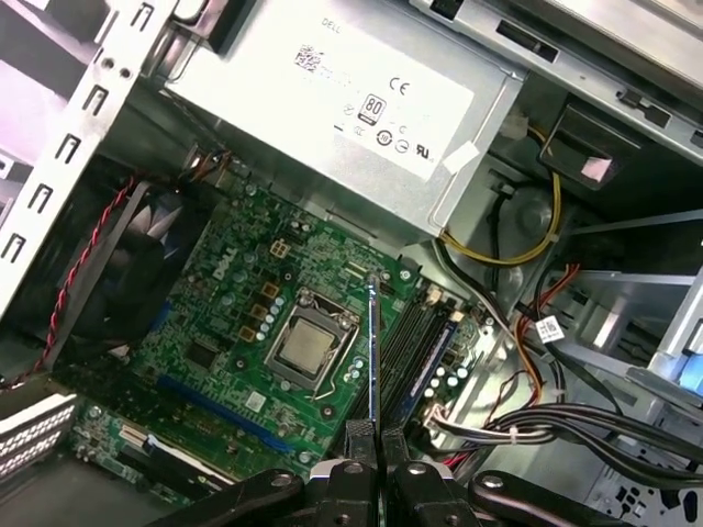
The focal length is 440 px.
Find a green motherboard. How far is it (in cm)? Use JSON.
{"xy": [247, 379], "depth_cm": 32.6}
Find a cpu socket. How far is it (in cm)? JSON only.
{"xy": [319, 332], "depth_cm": 32.0}
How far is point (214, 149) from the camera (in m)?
0.279
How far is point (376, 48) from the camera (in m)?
0.184
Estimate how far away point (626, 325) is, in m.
0.333
